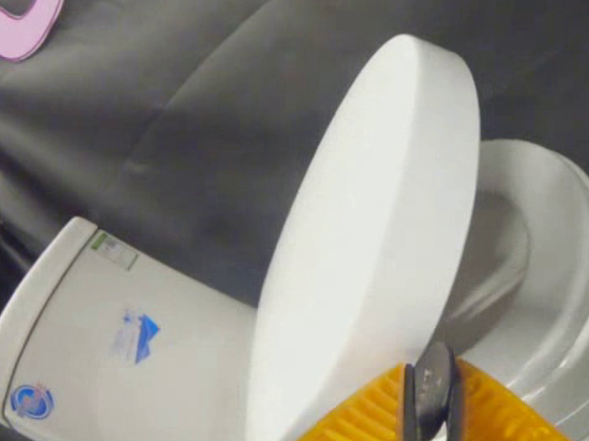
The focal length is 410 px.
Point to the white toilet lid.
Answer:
(366, 248)

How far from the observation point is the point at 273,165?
2.485ft

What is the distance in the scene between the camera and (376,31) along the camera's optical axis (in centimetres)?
56.6

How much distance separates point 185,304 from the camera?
562mm

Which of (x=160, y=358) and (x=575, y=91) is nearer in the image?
(x=160, y=358)

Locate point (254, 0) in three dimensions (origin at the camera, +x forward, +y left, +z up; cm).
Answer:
(56.0, 9.2, 39.0)

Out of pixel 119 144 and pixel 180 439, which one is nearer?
pixel 180 439

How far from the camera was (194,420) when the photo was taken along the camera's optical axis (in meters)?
0.42

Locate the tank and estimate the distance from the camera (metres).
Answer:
[118, 348], 0.434 metres

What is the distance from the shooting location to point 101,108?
2.337ft

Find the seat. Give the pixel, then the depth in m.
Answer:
(569, 248), 0.239 m

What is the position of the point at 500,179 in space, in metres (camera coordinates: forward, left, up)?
(0.325, -0.180, 0.043)

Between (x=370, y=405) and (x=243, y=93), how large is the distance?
65.0 centimetres

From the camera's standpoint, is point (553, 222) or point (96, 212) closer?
point (553, 222)

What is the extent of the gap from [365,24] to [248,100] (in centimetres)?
24.3

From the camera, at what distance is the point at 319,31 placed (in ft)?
1.91

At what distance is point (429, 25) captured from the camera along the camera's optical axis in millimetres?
545

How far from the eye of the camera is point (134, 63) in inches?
25.59

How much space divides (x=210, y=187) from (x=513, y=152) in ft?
2.01

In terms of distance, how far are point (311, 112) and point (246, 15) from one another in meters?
0.22
